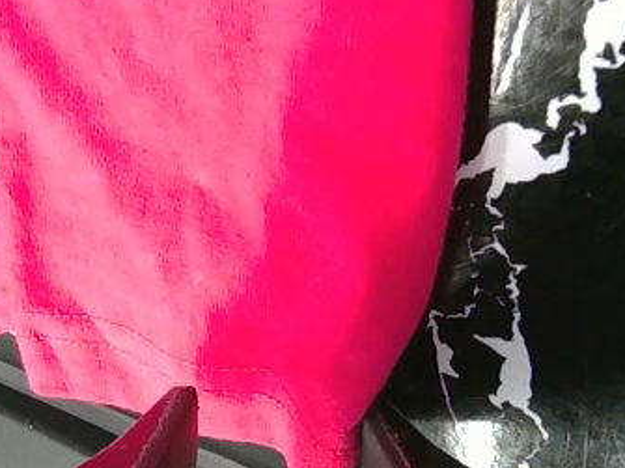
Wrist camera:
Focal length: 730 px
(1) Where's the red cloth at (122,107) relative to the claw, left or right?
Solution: left
